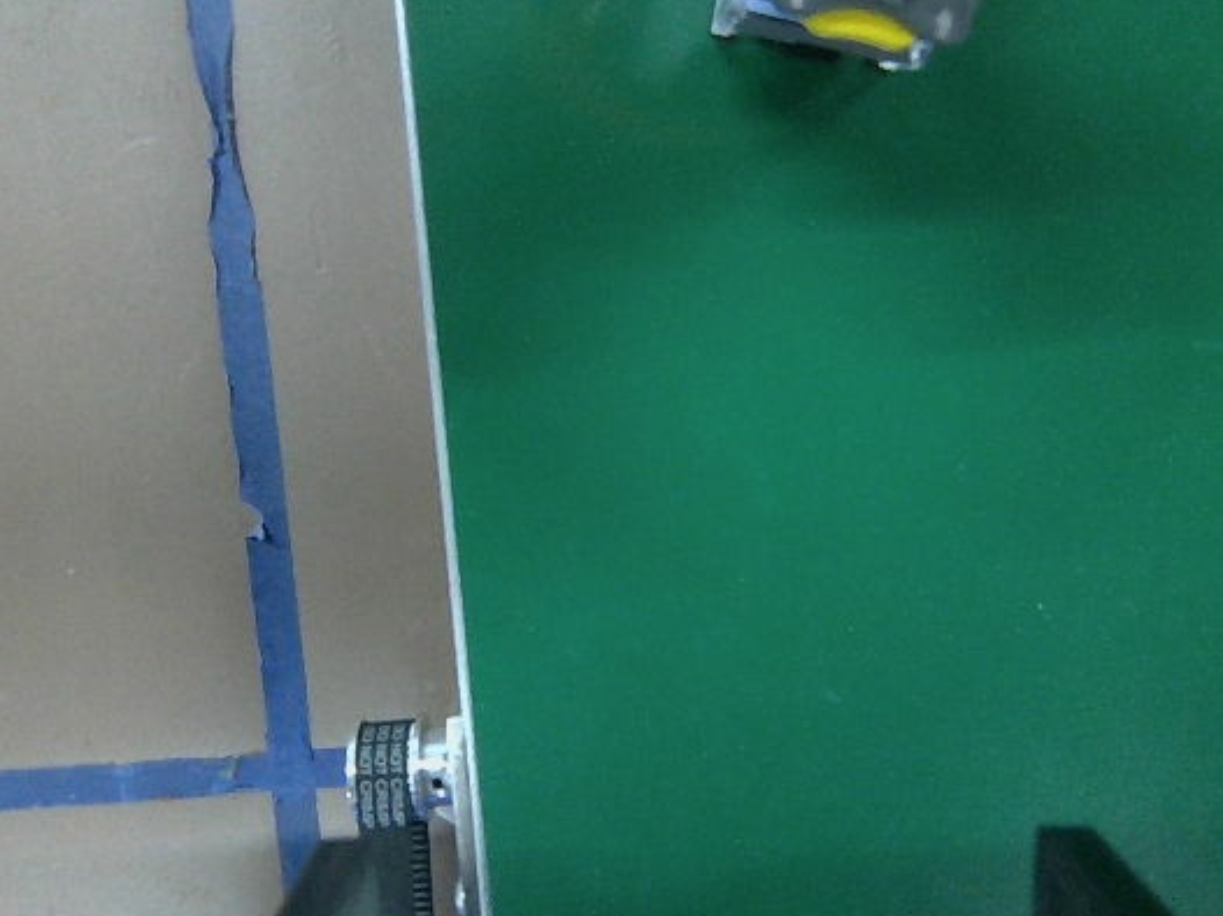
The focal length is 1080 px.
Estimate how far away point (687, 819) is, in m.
0.181
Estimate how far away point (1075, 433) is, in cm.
17.2
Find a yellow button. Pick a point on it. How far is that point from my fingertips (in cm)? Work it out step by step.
Where the fingertips would meet: at (699, 859), depth ≈ 16.0 cm
Yellow button: at (863, 29), depth ≈ 14.1 cm
Forward = object depth - fingertip depth = 14.1 - 16.0 = -1.9 cm
Right of the fingertips ≈ 2.0 cm
Down from the fingertips ≈ -11.6 cm
Straight-line distance = √(forward² + right² + down²) = √((-1.9)² + 2.0² + (-11.6)²) = 11.9 cm
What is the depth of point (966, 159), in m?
0.164
